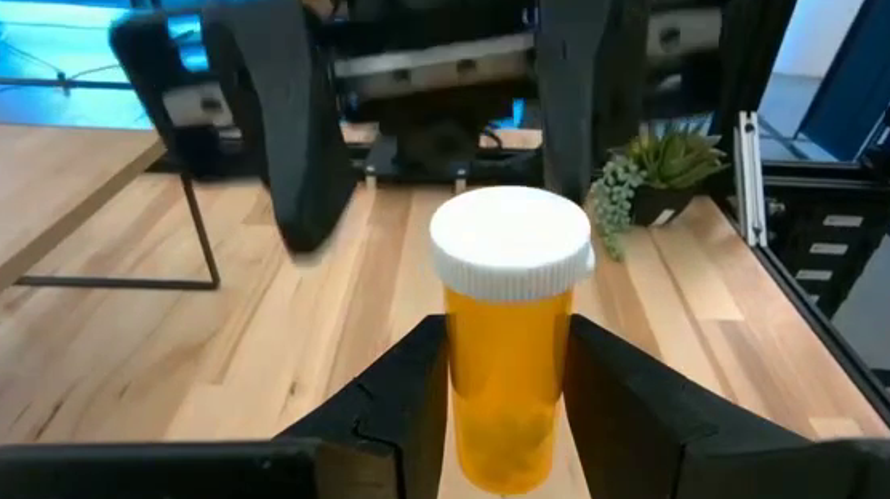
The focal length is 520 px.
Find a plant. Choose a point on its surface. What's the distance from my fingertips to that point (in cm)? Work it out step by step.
Where the fingertips would meet: pixel (503, 340), depth ≈ 11.0 cm
Plant: pixel (676, 155), depth ≈ 51.7 cm
Forward = object depth − fingertip depth = 51.7 − 11.0 = 40.7 cm
Right of the fingertips ≈ 21.1 cm
Down from the fingertips ≈ -11.3 cm
Straight-line distance = √(forward² + right² + down²) = √(40.7² + 21.1² + (-11.3)²) = 47.2 cm
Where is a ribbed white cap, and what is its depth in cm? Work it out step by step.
Pixel: (511, 234)
Edge pixels: (432, 243), (589, 243)
Span in the image = 589 − 432 = 157 px
Actual span ≈ 2.5 cm
Depth = focal length × actual span ÷ span in the image = 520 × 2.5 ÷ 157 = 8.3 cm
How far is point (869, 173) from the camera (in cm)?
66.4
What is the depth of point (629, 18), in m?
0.135
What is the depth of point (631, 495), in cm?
7.2
